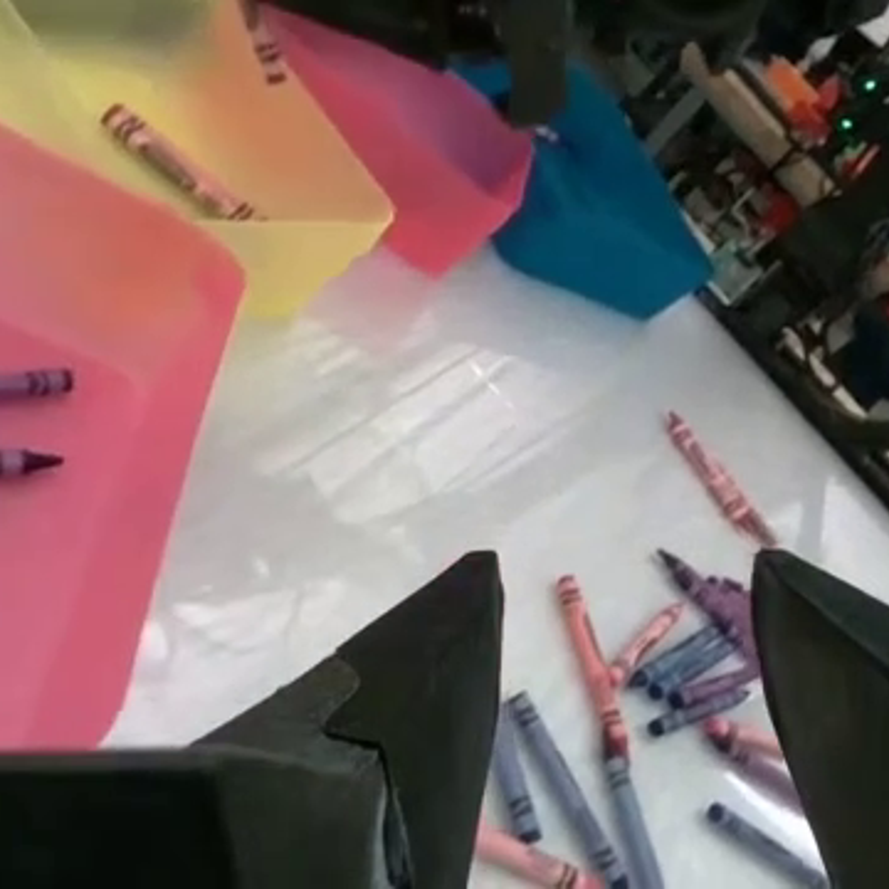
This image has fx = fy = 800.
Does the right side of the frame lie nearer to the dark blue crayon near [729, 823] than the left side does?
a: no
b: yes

b: yes

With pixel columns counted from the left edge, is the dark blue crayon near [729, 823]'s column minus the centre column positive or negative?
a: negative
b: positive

b: positive

